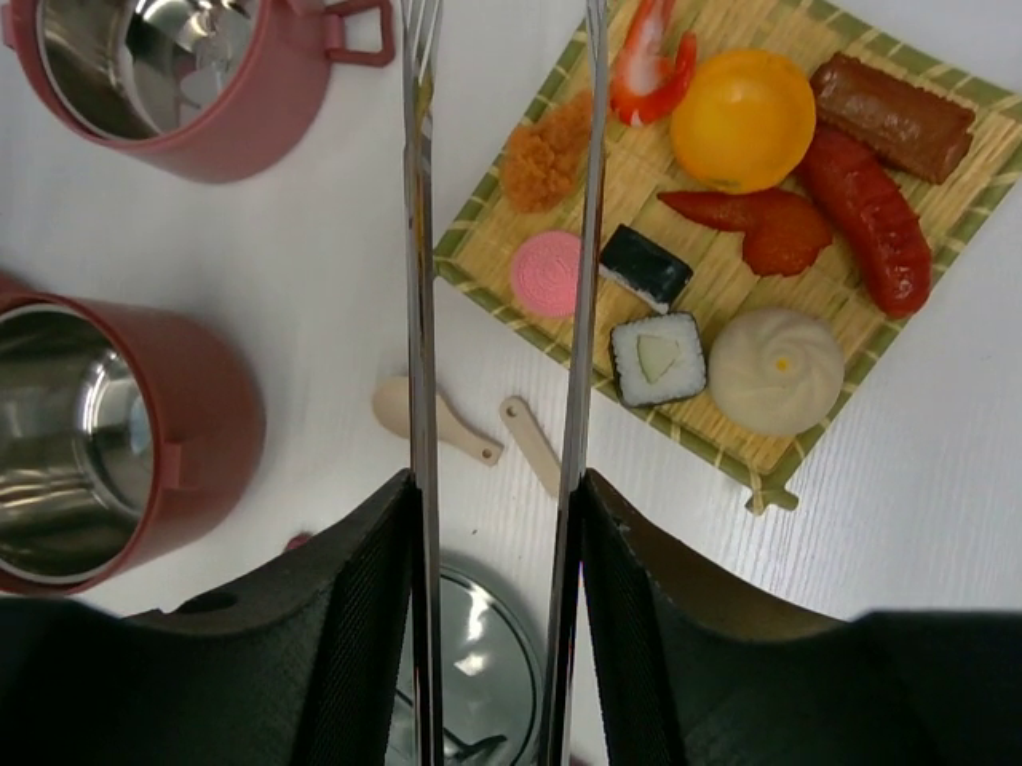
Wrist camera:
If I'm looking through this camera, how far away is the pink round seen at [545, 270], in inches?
Approx. 12.5 inches.

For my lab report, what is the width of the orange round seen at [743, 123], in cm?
Approx. 5.9 centimetres.

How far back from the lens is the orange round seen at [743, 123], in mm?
Approx. 279 millimetres.

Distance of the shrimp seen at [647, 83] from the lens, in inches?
Approx. 11.6 inches.

